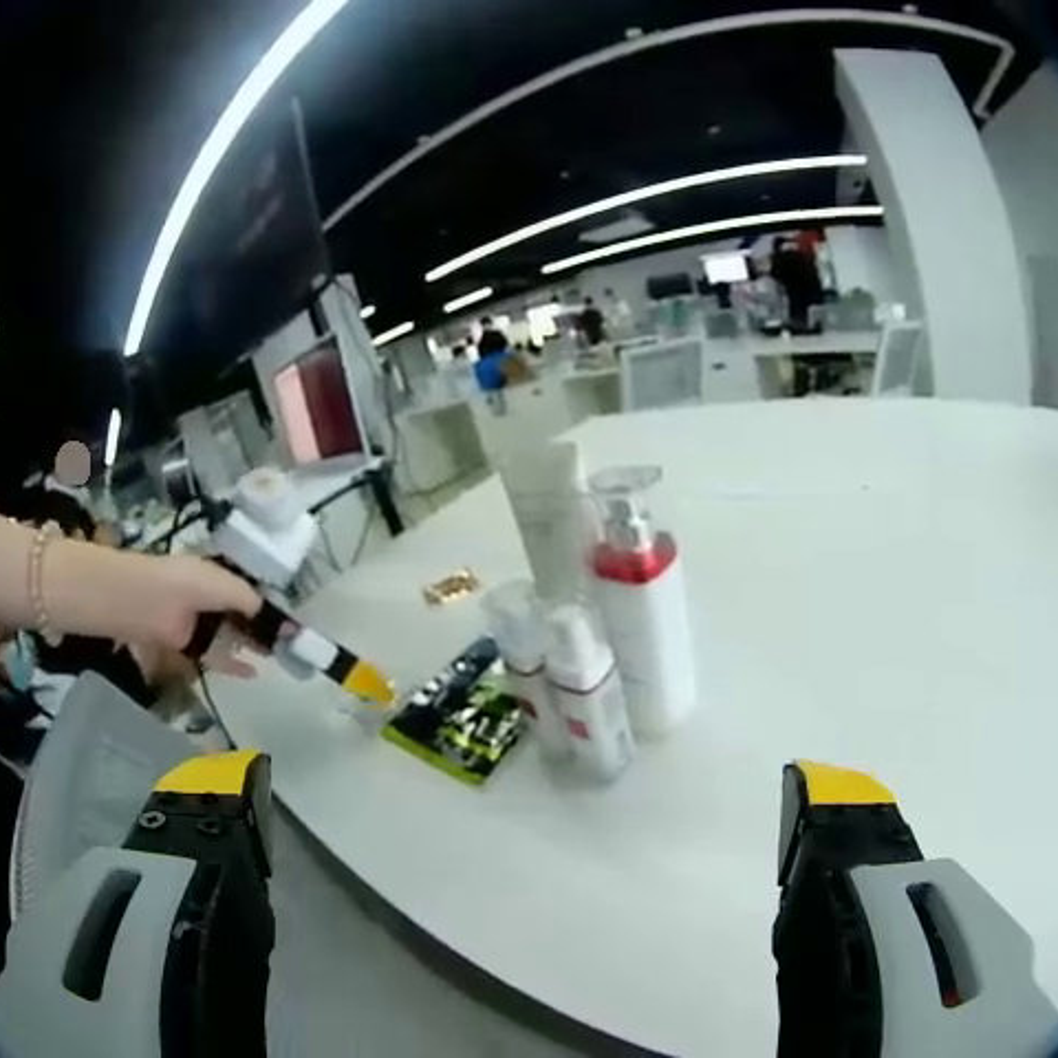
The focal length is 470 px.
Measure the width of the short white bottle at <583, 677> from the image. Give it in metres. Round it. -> 0.04 metres or so.
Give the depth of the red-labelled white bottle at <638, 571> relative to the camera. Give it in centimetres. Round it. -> The red-labelled white bottle at <638, 571> sits about 22 centimetres away.
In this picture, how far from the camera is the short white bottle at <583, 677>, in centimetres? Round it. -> 22 centimetres.
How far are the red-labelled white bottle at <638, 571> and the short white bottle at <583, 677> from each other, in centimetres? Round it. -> roughly 6 centimetres
